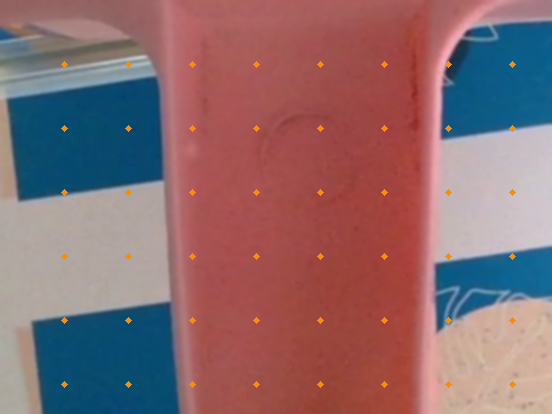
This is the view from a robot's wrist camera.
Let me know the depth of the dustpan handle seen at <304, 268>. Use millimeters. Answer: 73 mm.
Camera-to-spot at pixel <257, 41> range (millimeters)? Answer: 71 mm.
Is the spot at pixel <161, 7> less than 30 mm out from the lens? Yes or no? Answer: No.
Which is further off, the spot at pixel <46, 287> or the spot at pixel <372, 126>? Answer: The spot at pixel <46, 287>.
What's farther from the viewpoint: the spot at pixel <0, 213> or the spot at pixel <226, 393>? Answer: The spot at pixel <0, 213>.
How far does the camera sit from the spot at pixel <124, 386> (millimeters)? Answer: 632 mm.
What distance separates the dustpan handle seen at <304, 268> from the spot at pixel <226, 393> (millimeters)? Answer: 16 mm.
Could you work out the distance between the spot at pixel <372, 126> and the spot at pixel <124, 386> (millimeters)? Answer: 605 mm.
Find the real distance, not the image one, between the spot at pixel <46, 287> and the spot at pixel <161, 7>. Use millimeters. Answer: 617 mm.
